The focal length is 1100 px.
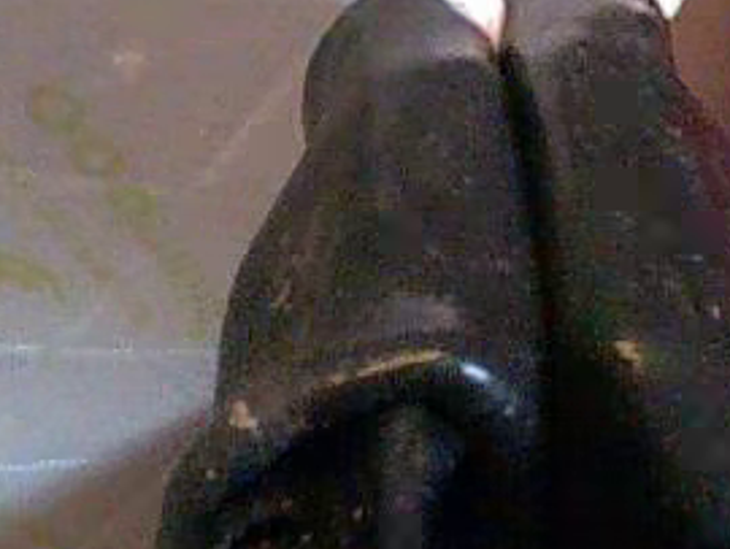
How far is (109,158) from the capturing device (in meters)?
0.29

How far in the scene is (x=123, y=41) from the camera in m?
0.26

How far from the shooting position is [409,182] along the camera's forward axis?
0.198 ft

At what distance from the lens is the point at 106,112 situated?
10.97 inches

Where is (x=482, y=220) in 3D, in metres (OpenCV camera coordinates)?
(0.006, -0.003, 0.059)

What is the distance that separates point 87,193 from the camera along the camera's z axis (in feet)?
1.01

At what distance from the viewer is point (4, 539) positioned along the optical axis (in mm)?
533

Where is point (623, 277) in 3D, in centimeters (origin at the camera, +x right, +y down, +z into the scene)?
(1.4, 0.0, 5.7)

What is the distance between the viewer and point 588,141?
0.06m

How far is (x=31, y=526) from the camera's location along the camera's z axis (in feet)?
1.74

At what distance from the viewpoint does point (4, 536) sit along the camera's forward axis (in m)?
0.53

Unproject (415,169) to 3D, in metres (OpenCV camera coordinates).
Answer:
(0.003, -0.006, 0.061)
